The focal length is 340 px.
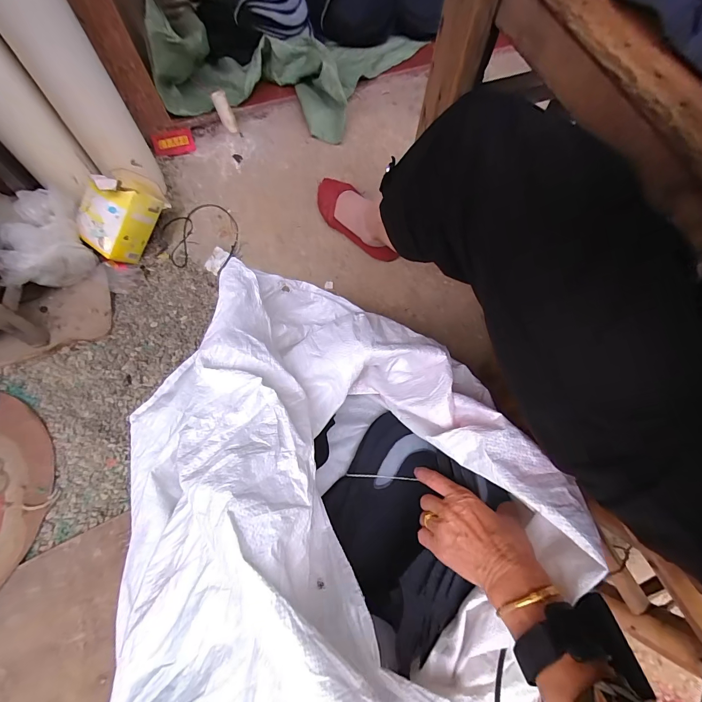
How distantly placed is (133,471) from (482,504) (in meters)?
0.495

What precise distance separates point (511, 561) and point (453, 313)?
436 mm

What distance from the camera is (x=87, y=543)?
499mm

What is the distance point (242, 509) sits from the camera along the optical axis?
0.296m

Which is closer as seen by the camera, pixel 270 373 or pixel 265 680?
pixel 265 680

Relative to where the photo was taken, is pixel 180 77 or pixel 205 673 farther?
pixel 180 77

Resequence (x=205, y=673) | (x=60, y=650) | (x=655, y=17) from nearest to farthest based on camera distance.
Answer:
(x=655, y=17) < (x=205, y=673) < (x=60, y=650)

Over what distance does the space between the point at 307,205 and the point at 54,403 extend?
0.607 m

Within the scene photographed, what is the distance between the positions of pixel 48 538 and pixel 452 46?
2.777 feet

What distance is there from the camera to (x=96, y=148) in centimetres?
64.8

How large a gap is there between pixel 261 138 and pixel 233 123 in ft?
0.220

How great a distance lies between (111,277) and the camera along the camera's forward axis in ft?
2.249

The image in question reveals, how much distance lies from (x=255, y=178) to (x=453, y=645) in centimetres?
85.1

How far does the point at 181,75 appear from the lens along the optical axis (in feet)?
2.435

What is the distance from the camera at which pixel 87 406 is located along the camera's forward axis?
604 mm

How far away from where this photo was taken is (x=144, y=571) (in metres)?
0.400

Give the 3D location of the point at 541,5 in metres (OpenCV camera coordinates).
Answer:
(0.160, -0.290, 0.287)

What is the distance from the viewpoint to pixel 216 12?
768 mm

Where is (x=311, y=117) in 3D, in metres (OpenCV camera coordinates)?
(-0.090, -0.527, 0.774)

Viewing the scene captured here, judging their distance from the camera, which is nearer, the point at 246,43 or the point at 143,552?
the point at 143,552

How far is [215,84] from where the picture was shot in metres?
0.791

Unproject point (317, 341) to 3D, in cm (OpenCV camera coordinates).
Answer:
(-4.6, -1.3, 46.9)

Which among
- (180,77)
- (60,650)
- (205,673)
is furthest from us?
(180,77)
